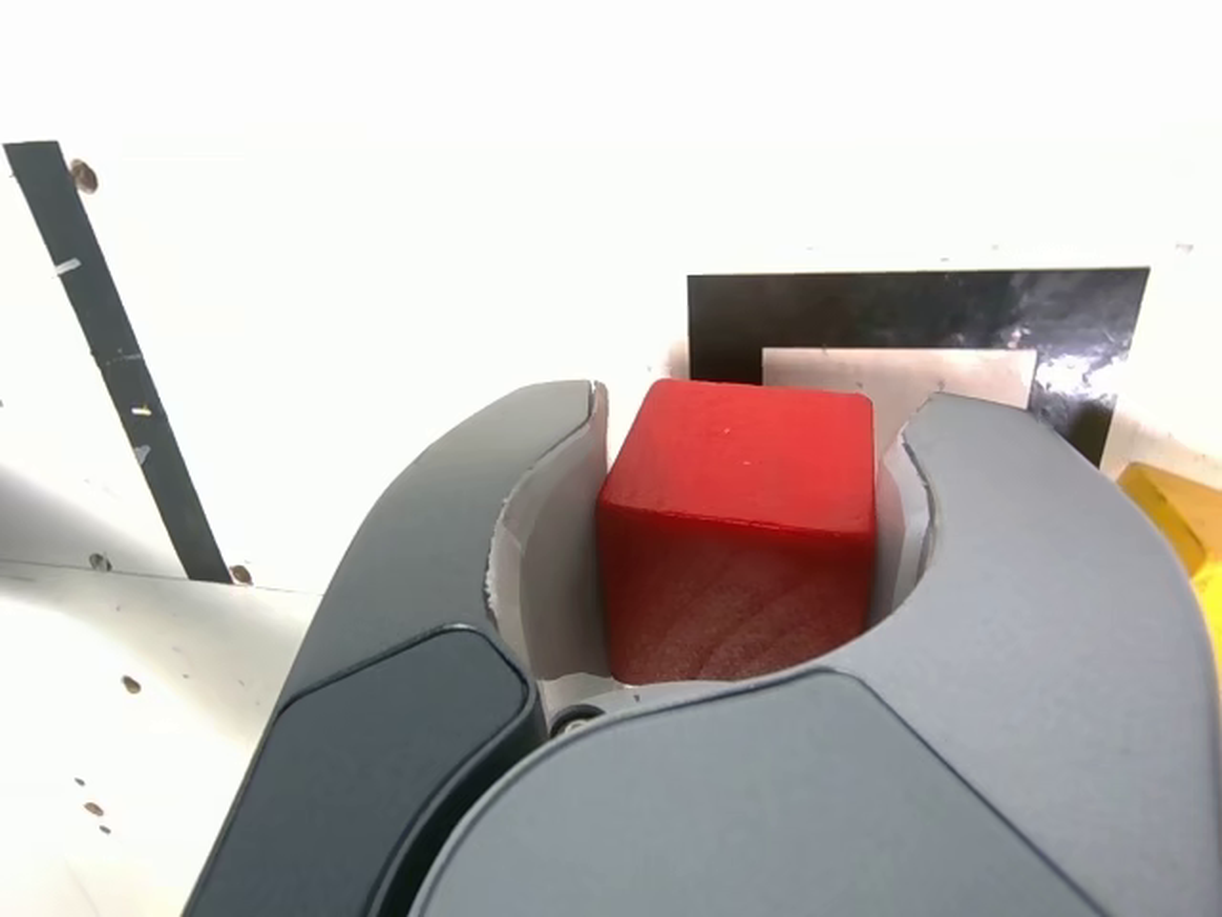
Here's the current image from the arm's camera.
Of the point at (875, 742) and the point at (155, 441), the point at (155, 441) is lower.
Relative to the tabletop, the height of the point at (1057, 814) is 137 millimetres.
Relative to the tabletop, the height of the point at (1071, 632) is 119 millimetres.
